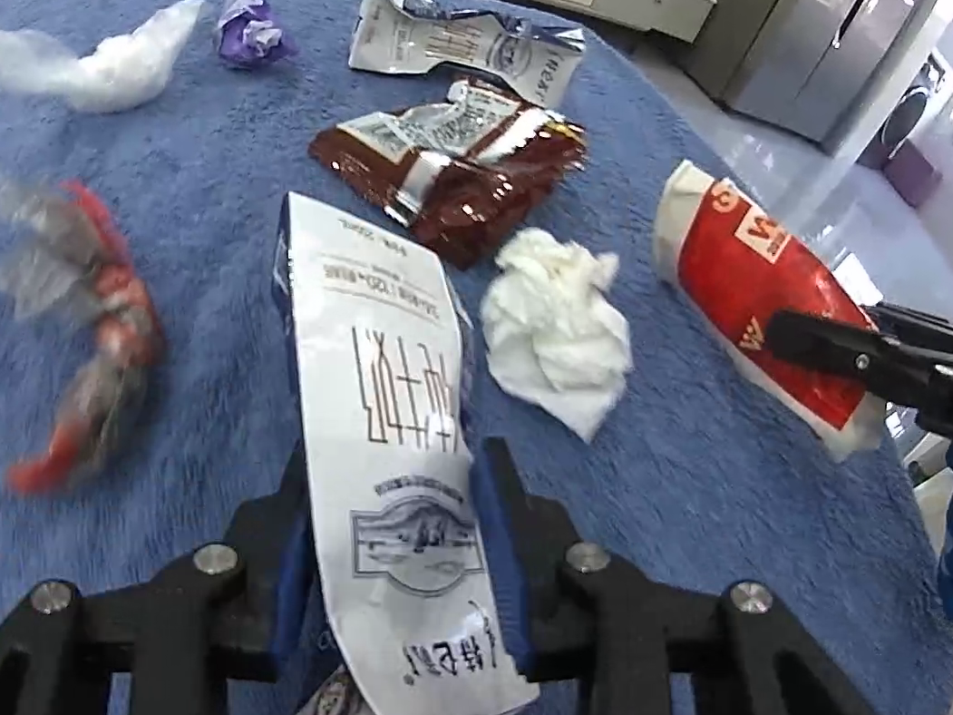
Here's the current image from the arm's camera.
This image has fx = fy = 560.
Which direction would be a mistaken instruction for sliding from the purple wad at pixel 252,38 over to the crumpled white tissue at pixel 556,333 in this image, left or right? Left
If the purple wad at pixel 252,38 were spun around to face directly away from the crumpled white tissue at pixel 556,333, which side of the picture would it be facing, right or left? Left
Would a line sliding down from the top of the photo reach the crumpled white tissue at pixel 556,333 before the brown foil wrapper at pixel 465,170? No
When a scanner sweeps this picture from top to bottom, does it reach the crumpled white tissue at pixel 556,333 earlier than the brown foil wrapper at pixel 465,170? No
